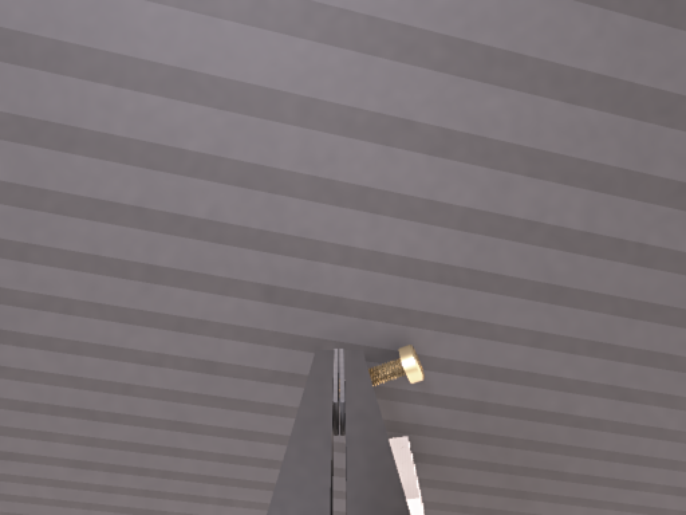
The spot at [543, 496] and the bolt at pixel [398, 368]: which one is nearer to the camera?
The bolt at pixel [398, 368].
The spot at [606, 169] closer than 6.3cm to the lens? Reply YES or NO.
NO.
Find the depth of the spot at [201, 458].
17.3cm.
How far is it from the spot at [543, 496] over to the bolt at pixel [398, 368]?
15.7cm.
